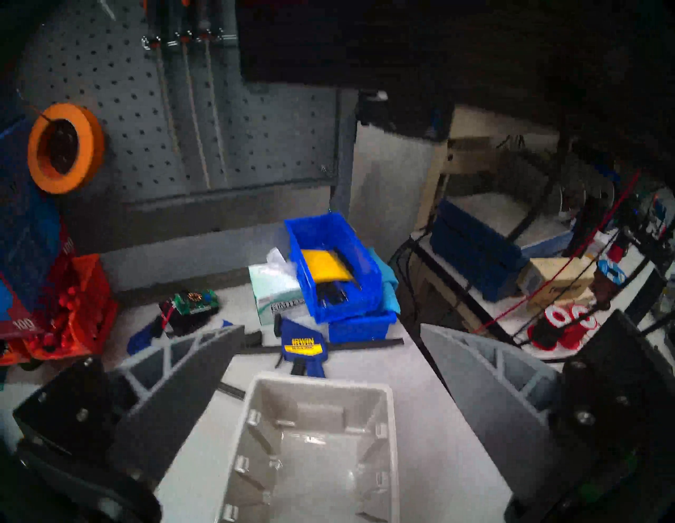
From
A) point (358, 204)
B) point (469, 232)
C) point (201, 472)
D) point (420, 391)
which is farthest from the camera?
point (358, 204)

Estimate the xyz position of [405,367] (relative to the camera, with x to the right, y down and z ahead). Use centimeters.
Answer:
(12.0, 18.0, 41.3)

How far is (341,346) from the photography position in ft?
1.39

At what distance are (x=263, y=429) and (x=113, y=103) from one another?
454 mm

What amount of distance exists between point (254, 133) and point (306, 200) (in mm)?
212

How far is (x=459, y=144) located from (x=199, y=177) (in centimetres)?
58.7

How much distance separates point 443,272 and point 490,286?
0.386 feet

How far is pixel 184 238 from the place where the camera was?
40.6 centimetres

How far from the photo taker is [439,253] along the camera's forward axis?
0.63 meters

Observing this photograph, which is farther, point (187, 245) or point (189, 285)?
point (189, 285)

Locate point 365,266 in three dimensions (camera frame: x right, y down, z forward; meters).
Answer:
(0.049, 0.011, 0.393)

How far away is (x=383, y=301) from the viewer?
0.42m

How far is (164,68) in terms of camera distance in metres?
0.28

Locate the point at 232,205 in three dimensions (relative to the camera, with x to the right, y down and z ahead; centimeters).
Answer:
(-17.6, -9.3, 44.2)

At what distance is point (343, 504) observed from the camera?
0.26 m

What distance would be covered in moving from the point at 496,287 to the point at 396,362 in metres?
0.26

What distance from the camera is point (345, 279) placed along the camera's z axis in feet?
1.42

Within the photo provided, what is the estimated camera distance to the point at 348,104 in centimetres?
39.6

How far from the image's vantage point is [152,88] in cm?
29.2

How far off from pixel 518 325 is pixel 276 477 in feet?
1.64

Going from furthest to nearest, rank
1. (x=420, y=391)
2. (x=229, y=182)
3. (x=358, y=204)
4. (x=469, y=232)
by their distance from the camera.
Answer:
(x=358, y=204) → (x=469, y=232) → (x=229, y=182) → (x=420, y=391)

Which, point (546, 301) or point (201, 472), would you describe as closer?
point (201, 472)
